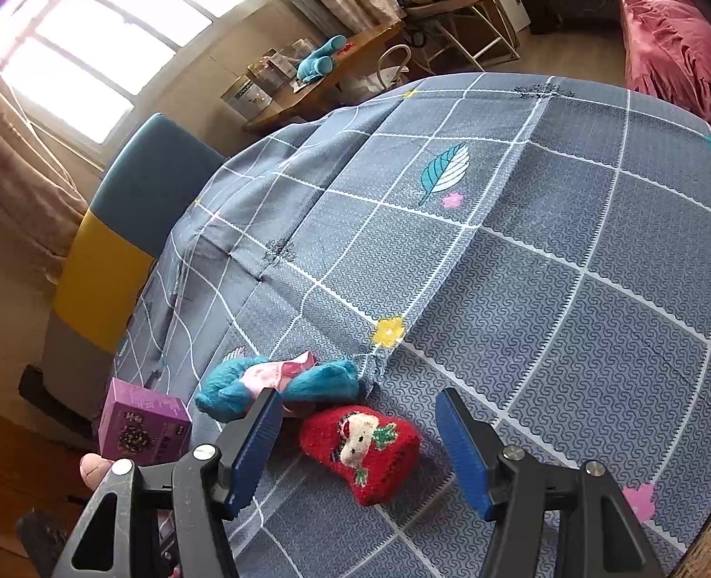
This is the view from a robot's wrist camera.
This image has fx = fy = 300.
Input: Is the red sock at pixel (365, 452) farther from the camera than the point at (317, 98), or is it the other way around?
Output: The point at (317, 98).
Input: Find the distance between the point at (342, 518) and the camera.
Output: Roughly 6.6 inches.
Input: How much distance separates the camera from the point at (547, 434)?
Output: Roughly 4.9 inches.
